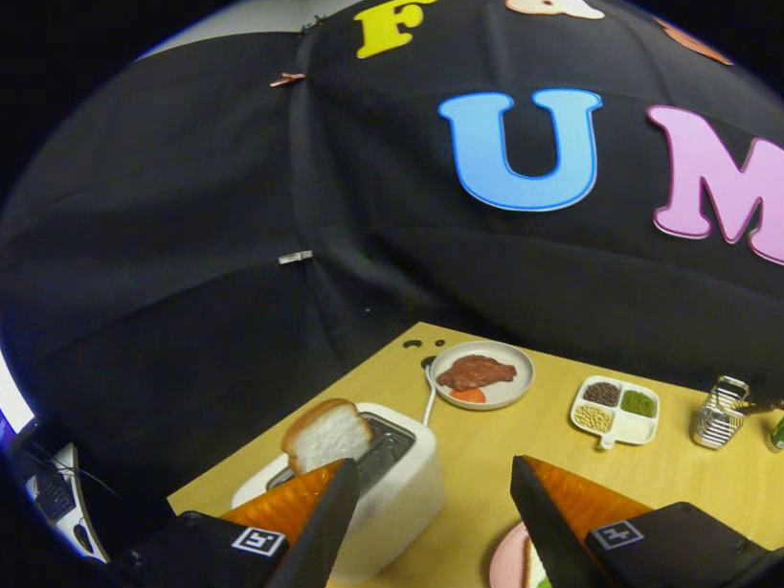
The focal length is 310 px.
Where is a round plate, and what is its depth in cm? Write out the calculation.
Position in the image: (515, 389)
Edges: (426, 375), (533, 375)
Size in pixels = 533 − 426 = 107 px
Actual size ≈ 21.7 cm
Distance = focal length × actual size / size in pixels = 310 × 21.7 / 107 = 62.9 cm
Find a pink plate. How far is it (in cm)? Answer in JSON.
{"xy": [507, 568], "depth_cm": 25.7}
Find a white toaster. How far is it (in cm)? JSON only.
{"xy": [400, 504], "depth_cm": 25.1}
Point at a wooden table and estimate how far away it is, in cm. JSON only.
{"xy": [486, 441], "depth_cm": 47.9}
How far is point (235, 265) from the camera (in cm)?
68.6
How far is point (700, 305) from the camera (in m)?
0.48
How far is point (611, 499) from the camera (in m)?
0.09
